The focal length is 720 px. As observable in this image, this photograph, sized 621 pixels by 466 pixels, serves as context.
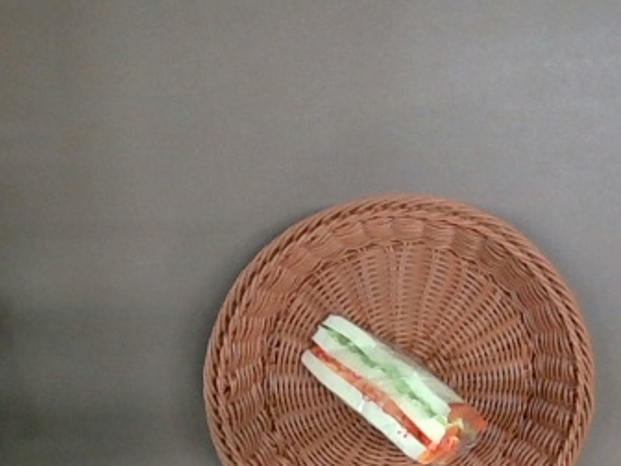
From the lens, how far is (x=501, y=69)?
1.824ft

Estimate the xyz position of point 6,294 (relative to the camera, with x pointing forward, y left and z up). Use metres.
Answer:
(0.599, 0.239, -0.051)

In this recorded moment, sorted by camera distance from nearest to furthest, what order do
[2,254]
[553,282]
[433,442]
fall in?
[433,442]
[553,282]
[2,254]

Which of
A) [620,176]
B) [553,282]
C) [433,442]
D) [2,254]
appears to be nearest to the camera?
[433,442]

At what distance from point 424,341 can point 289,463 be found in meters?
0.149

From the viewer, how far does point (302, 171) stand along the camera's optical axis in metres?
0.574

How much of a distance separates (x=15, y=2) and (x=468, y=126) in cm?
34.8

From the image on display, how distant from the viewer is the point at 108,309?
1.951 feet

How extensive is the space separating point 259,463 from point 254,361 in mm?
80

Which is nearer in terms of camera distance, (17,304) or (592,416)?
(592,416)

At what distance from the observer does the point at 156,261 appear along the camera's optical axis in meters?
0.589

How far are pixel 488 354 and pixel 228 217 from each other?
0.769 ft

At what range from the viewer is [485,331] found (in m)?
0.561

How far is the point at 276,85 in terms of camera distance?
57.0 cm

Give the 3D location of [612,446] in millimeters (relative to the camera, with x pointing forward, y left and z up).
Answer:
(575, -259, -183)

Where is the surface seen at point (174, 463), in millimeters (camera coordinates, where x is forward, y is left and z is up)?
(603, 114, -194)

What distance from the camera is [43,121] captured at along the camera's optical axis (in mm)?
585

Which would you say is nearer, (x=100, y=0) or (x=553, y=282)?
(x=553, y=282)

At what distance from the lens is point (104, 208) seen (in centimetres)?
58.8

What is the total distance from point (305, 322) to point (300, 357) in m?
0.029

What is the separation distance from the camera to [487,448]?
567mm

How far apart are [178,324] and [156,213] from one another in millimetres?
90

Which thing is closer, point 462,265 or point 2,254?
point 462,265
